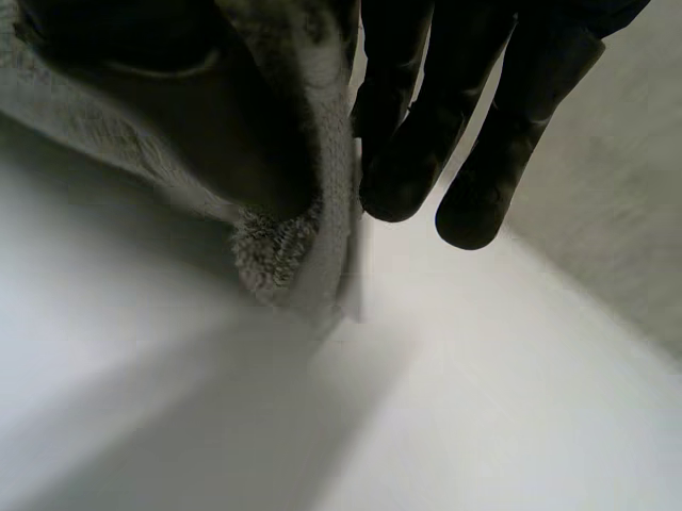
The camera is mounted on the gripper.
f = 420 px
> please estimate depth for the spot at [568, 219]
Approximately 597 mm.
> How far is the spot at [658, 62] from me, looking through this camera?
Estimated at 509 mm.
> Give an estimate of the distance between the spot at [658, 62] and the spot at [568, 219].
That's roughly 215 mm.
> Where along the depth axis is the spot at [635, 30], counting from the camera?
The camera is 512 mm from the spot at [635, 30].
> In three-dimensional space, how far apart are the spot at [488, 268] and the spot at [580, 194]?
approx 202 mm
